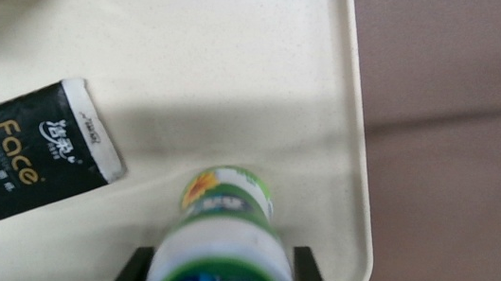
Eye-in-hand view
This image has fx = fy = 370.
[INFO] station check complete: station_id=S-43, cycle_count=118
Given the gripper's current pointing direction, how far ahead of the fingertips is the black packet at pixel (27, 149) in meters? Answer: 0.021 metres.
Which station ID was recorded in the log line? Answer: The station ID recorded was S-43.
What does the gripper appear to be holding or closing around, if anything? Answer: The gripper is around a white and green container.
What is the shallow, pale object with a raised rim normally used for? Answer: Holding or carrying items
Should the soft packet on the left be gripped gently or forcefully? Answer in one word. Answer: Gently
am I lined up on the black packet at pixel (27, 149) to within 0.04 metres
Reply YES or NO. Answer: NO.
